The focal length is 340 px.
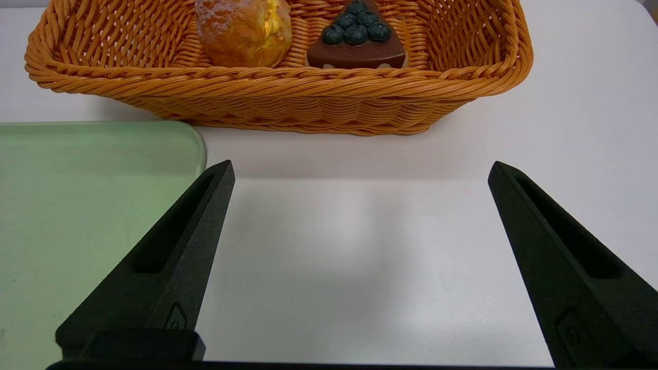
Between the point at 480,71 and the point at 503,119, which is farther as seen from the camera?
the point at 503,119

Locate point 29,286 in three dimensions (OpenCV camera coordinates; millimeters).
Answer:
(-197, 63, 216)

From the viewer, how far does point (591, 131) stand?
27.2 centimetres

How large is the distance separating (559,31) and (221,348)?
41.0 cm

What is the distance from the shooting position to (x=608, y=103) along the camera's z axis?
0.942ft

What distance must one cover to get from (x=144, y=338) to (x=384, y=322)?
168mm

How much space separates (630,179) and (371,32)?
223 mm

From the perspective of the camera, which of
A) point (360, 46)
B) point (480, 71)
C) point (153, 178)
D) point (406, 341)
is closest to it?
point (480, 71)

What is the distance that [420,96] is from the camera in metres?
0.181

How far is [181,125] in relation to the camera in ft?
0.864

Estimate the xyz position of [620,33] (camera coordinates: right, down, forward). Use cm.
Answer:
(28.6, -15.4, 32.9)

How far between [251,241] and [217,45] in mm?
150

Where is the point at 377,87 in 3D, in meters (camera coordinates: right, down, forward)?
(0.025, -0.055, 0.179)

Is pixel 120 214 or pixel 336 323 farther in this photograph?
pixel 120 214

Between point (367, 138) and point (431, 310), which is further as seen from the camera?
point (367, 138)

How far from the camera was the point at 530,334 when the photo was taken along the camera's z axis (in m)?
0.200

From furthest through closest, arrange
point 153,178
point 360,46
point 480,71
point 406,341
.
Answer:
point 153,178 > point 360,46 > point 406,341 > point 480,71

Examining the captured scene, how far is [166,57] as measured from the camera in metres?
0.291

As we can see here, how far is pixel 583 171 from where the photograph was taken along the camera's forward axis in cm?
25.4

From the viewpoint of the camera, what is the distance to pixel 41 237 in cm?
23.3

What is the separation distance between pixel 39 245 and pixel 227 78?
0.599ft

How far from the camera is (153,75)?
184 millimetres

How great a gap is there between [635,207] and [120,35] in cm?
39.9
